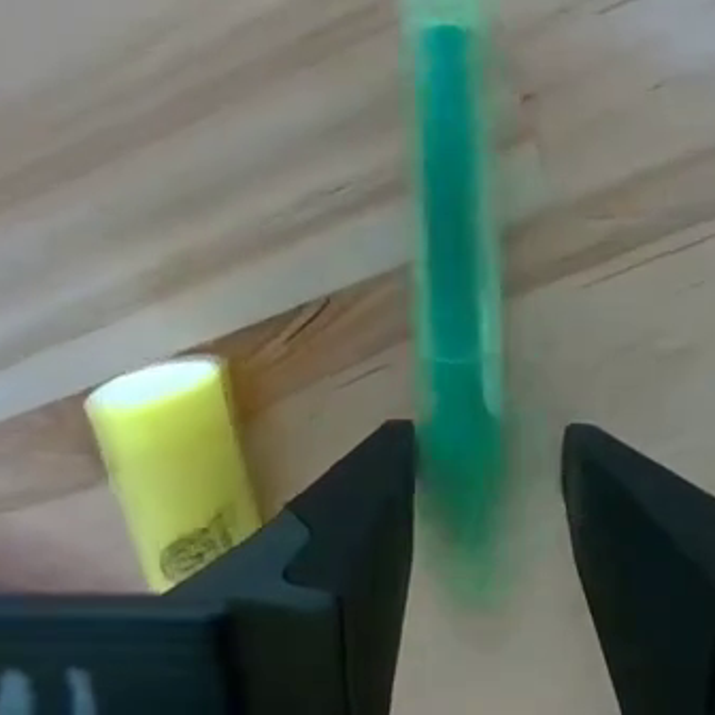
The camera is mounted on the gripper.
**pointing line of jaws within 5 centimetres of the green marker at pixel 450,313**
yes

